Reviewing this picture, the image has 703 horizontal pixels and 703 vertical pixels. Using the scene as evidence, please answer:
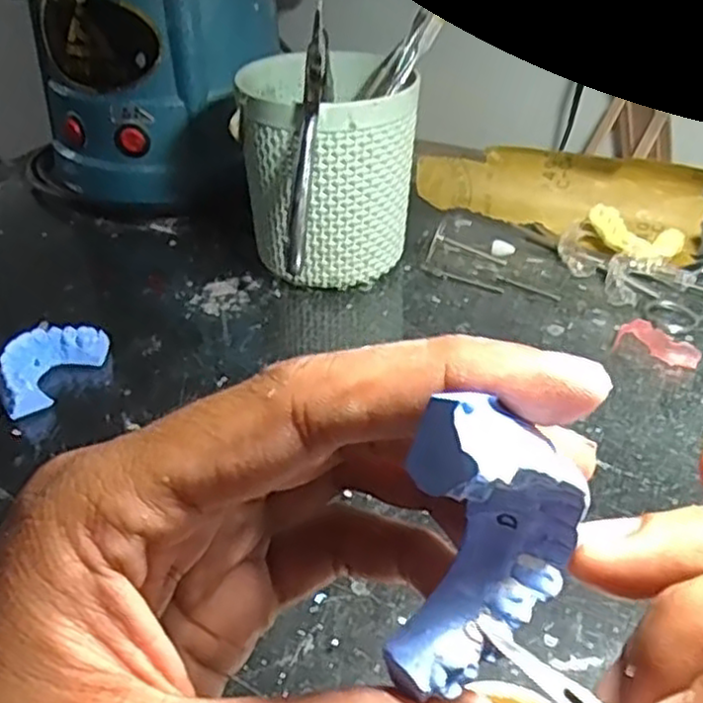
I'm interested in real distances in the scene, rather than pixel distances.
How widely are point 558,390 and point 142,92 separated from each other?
1.367ft

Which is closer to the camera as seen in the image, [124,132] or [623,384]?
[623,384]

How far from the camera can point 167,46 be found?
1.475ft

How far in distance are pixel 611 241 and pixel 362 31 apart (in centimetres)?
30.6

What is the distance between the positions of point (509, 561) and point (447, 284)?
12.21 inches

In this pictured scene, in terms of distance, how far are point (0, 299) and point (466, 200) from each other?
29.7 centimetres

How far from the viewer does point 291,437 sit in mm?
121

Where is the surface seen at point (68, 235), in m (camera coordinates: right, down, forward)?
(-0.189, -0.077, 0.494)

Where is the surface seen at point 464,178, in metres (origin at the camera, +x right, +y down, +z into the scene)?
(0.075, -0.114, 0.489)

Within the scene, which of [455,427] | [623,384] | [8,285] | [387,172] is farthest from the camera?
[8,285]

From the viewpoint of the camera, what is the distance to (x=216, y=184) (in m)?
0.477

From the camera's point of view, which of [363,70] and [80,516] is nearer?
[80,516]

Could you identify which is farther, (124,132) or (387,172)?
(124,132)

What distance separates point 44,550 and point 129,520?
0.015 metres

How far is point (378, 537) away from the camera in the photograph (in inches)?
7.07

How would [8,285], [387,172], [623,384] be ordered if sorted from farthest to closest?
1. [8,285]
2. [387,172]
3. [623,384]

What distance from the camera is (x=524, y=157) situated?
48.0 cm

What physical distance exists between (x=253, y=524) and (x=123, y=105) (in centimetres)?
38.3

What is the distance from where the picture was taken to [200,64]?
462 mm

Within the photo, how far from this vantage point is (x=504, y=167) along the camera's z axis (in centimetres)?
48.3

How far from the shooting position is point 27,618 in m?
0.120

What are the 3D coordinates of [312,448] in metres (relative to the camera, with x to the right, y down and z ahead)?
(-0.006, 0.016, 0.123)

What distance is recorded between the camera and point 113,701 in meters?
0.117
